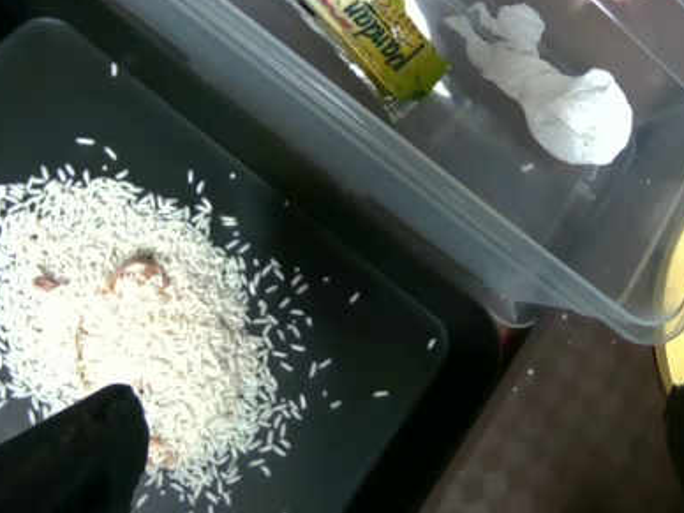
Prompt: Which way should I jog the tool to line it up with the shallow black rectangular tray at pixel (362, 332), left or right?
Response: Left.

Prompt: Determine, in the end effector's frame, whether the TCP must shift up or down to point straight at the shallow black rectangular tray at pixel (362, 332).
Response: Down.

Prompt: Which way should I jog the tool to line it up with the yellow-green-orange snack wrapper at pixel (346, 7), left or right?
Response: Left.

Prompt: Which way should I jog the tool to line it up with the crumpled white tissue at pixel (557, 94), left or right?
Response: Right.

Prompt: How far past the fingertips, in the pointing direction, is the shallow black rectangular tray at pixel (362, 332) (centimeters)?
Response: ~15.5 centimeters.

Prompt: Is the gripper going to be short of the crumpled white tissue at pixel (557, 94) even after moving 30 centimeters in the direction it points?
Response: No.

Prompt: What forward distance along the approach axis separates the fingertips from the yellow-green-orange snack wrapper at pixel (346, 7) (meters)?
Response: ~0.224 meters.

